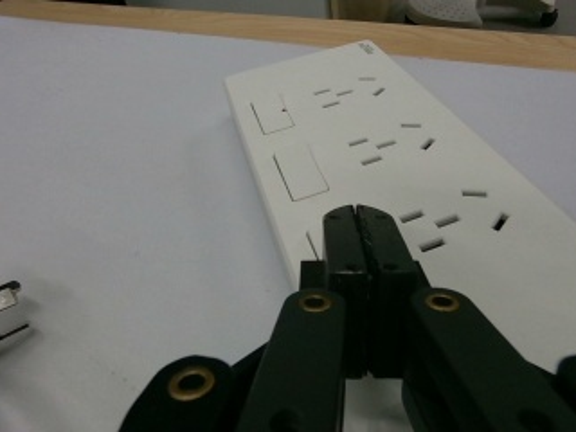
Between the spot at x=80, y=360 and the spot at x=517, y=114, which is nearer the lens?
spot at x=80, y=360

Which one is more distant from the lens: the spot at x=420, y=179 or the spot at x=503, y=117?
spot at x=503, y=117

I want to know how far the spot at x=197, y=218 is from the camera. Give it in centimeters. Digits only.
17.4

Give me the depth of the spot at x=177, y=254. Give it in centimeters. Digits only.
16.2

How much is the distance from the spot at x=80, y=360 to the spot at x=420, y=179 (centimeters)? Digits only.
13.1

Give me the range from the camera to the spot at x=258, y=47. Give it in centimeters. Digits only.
28.5

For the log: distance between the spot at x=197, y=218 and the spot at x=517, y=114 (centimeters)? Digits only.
16.3

